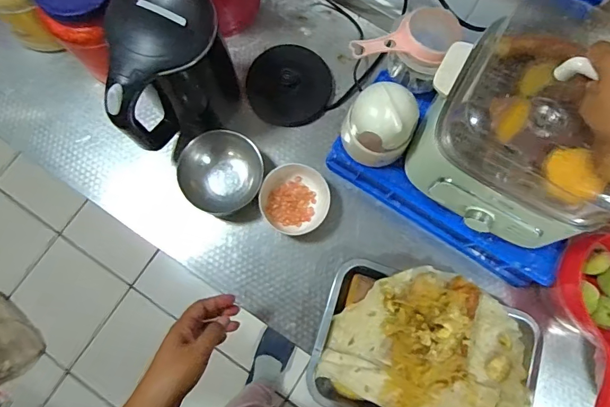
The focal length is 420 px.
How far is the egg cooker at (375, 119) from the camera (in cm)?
57.3
